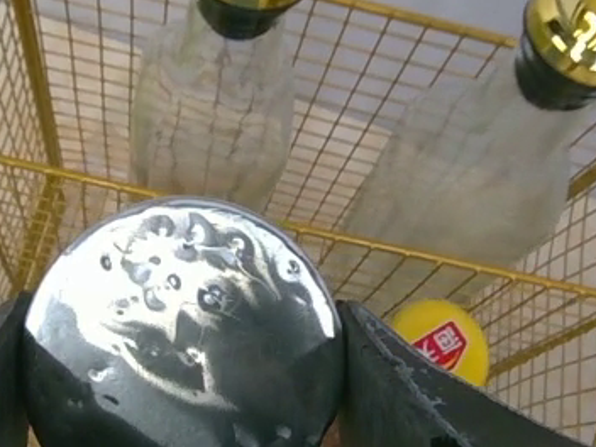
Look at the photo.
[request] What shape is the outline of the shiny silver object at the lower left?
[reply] Round
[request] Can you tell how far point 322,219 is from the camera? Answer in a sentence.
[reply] It's 19.0 inches away.
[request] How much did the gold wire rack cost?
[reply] The photo can't tell me what the rack cost.
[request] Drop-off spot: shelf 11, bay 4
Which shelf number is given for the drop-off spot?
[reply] The drop-off spot is on shelf 11.
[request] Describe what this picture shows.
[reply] A shiny, domed silver and black object is in front of a gold wire mesh rack holding clear bottles with gold and black tops and a yellow item with a red label.
